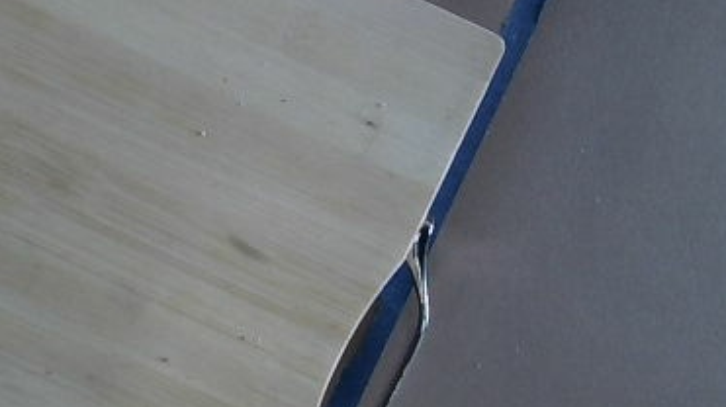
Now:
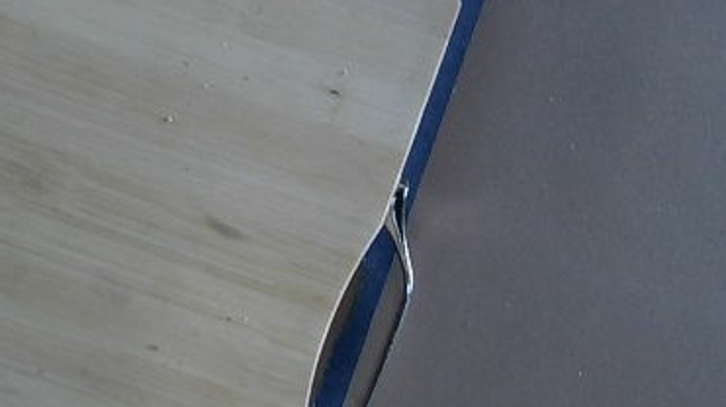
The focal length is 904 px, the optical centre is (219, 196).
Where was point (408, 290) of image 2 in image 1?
[422, 326]
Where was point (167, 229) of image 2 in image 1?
[189, 243]
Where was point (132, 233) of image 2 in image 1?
[153, 244]
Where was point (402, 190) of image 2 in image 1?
[427, 227]
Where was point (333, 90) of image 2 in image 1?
[369, 122]
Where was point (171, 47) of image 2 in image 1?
[211, 62]
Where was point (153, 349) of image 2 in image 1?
[163, 361]
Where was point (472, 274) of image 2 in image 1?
[486, 316]
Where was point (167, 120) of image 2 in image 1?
[200, 134]
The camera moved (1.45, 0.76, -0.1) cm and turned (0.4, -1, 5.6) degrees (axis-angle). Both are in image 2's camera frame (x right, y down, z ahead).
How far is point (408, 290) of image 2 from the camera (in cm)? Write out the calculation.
Same point in image 1: (422, 326)
Lens distortion: small
Without the rotation = (422, 326) rotated by (-0.4, 1, -5.6) degrees = (451, 312)
Parallax in x = 451 - 408 = 43 px
Pixels from centre = 451 - 219 = 232 px
Depth = (focal length × move right - pixels from centre × move ahead) / parallax = (904 × 1.45 - 232 × (-0.1)) / 43 = (1310.8 - (-23.2)) / 43 = 1334 / 43 = 31.0 cm
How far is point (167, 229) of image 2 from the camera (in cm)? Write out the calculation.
Same point in image 1: (189, 243)
Lens distortion: small
Without the rotation = (189, 243) rotated by (-0.4, 1, -5.6) degrees = (210, 251)
Parallax in x = 210 - 167 = 43 px
Pixels from centre = 210 - 219 = -9 px
Depth = (focal length × move right - pixels from centre × move ahead) / parallax = (904 × 1.45 - (-9) × (-0.1)) / 43 = (1310.8 - 0.9) / 43 = 1309.9 / 43 = 30.5 cm
